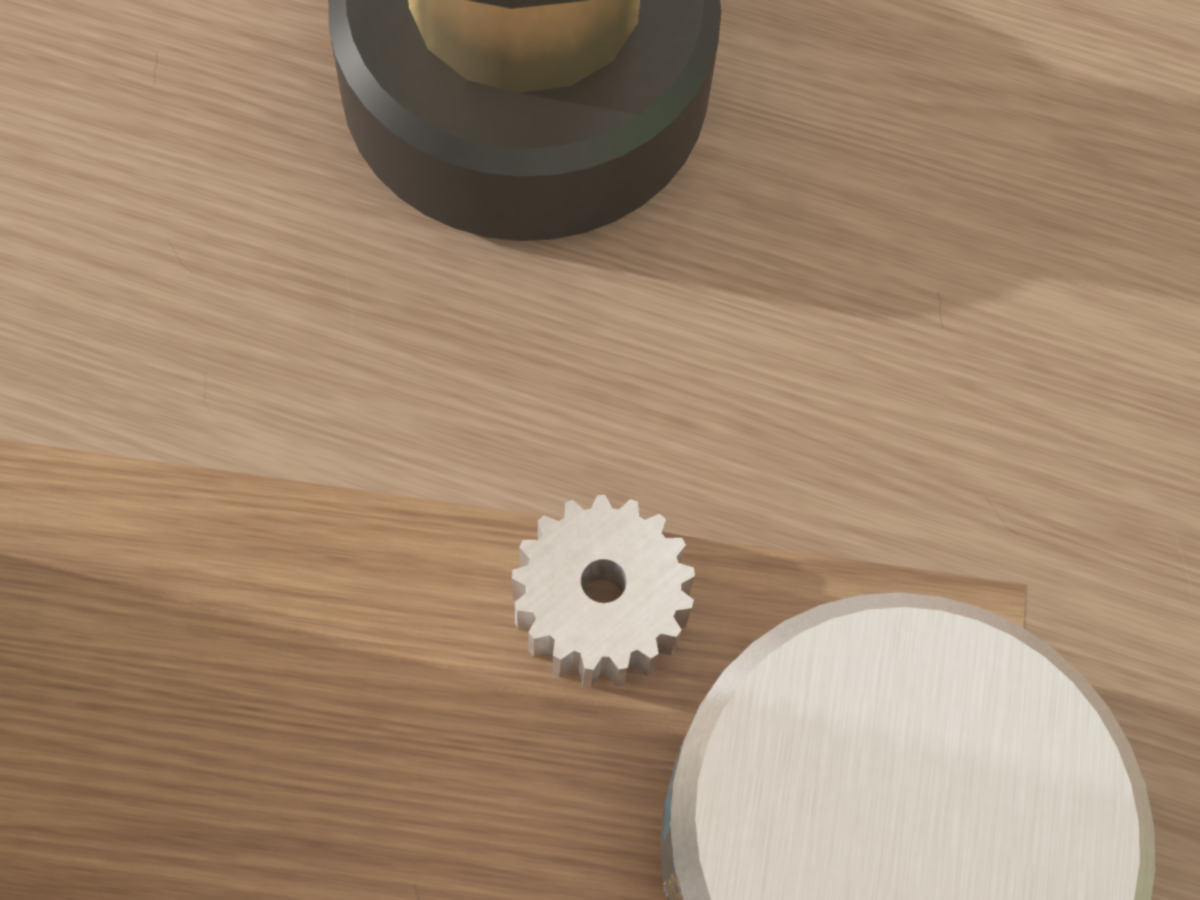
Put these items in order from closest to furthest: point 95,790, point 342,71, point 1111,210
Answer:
1. point 95,790
2. point 342,71
3. point 1111,210

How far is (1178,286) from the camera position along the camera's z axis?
392 millimetres

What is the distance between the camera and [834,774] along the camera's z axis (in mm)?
314

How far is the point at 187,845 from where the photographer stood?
1.115ft

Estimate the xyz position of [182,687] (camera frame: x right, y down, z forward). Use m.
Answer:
(-0.081, 0.046, 0.351)

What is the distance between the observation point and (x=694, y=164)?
0.399 metres

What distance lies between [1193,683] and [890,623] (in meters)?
0.076

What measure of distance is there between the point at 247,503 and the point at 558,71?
0.107m

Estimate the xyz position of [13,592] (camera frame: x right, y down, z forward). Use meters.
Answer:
(-0.116, 0.028, 0.357)

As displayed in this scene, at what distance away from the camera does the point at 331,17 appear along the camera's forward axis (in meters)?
0.372

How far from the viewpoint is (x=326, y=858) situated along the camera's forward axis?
1.116 feet

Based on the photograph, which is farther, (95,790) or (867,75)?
(867,75)

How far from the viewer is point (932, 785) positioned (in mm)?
314

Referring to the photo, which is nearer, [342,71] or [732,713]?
[732,713]

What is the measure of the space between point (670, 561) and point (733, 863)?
6.5cm

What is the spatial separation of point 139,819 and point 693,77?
0.183 m

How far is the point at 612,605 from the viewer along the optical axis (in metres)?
0.346
